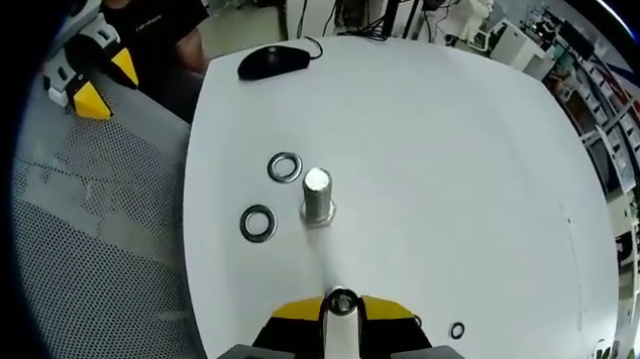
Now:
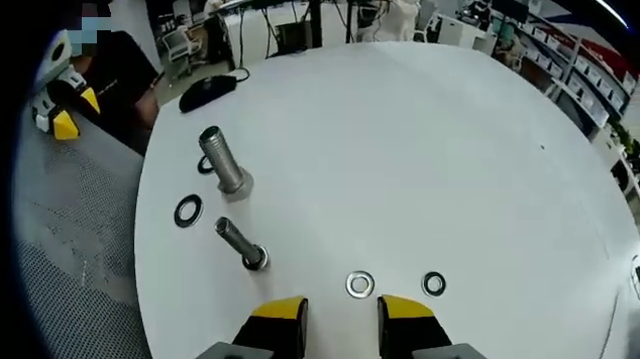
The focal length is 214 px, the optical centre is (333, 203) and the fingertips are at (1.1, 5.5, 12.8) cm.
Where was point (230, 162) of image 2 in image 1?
[328, 201]
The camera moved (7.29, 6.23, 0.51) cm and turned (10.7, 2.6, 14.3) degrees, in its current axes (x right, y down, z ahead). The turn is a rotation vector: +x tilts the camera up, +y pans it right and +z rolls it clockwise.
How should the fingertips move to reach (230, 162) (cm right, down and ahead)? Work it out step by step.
Same point in image 1: (328, 201)
Lens distortion: too large to triangulate
Depth ≈ 15.2 cm
Right of the camera ≈ -8.1 cm
Down from the camera ≈ -3.2 cm
Offset = (right, down, depth) − fingertips = (-8.1, -3.2, 15.2) − (1.1, 5.5, 12.8) = (-9.2, -8.7, 2.4) cm
Between the fingers? no
